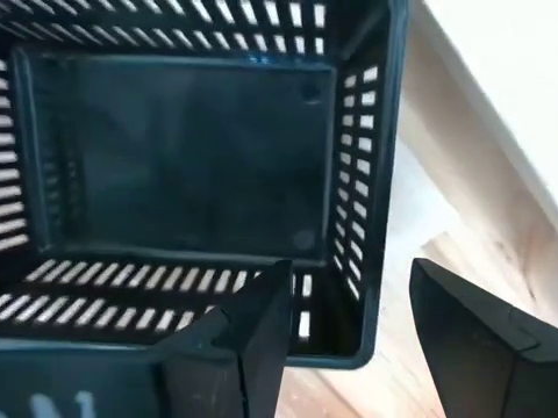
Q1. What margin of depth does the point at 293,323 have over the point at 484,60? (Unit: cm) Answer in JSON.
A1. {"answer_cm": 3.4}

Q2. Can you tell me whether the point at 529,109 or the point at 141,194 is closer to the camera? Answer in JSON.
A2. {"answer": "point at 529,109"}

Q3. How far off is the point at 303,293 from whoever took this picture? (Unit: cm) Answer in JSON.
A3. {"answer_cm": 14.9}

